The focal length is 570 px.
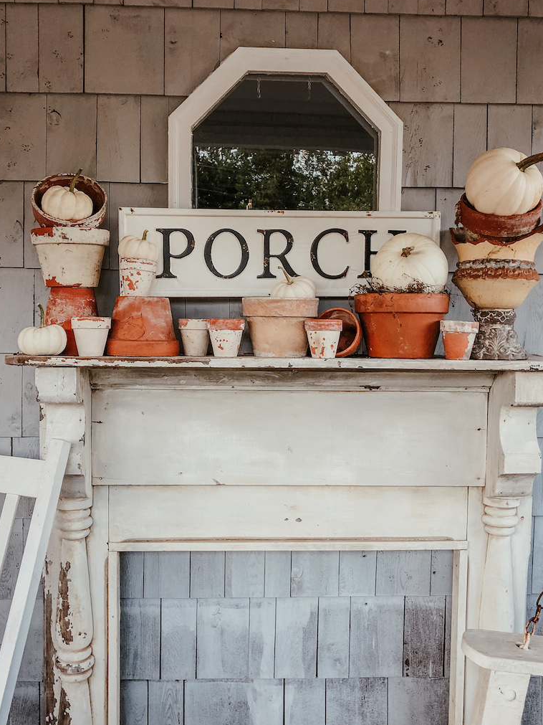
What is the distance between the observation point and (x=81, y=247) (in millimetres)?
1446

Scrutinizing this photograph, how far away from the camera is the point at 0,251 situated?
5.27 feet

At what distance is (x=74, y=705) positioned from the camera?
1.43m

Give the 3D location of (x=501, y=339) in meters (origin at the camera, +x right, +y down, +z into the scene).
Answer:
(0.56, -0.06, 1.40)

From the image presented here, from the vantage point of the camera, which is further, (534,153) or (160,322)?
(534,153)

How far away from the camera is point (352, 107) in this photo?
1628 mm

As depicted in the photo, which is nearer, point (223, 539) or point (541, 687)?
point (223, 539)

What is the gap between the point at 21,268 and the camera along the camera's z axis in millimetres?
1612

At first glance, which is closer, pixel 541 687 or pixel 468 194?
pixel 468 194

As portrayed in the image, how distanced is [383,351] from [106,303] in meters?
0.79

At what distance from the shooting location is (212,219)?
1.57 m

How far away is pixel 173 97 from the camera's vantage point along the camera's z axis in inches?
62.7

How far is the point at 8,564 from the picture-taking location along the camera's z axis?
1.68 metres

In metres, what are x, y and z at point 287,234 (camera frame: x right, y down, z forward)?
(0.04, -0.36, 1.59)

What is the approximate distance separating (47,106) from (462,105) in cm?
119

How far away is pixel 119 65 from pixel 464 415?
4.39ft

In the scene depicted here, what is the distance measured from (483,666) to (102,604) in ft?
2.94

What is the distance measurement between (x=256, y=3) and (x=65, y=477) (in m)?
1.38

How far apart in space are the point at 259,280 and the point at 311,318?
0.96 feet

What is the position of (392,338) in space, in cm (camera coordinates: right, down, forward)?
(28, -6, 136)

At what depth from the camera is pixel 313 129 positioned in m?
1.62
